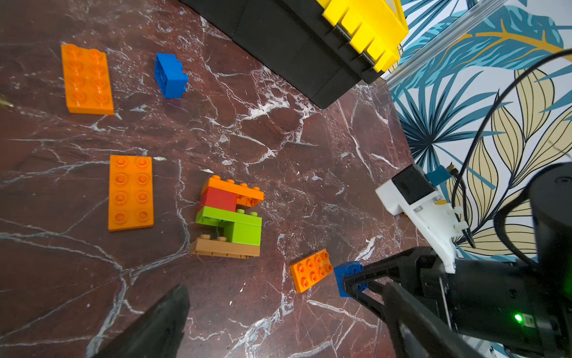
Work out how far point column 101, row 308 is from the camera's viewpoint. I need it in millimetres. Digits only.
155
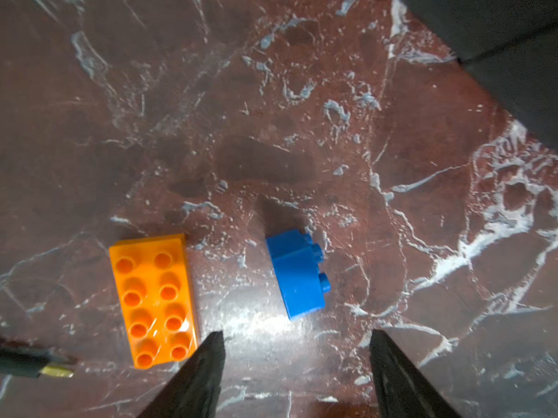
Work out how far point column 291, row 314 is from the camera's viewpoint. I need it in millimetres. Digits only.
114
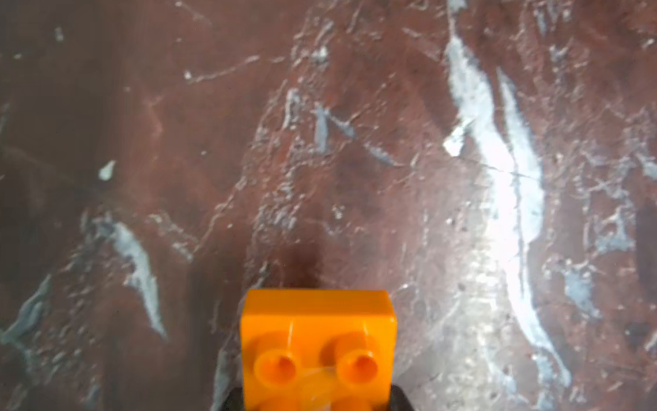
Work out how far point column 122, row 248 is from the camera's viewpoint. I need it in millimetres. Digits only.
111
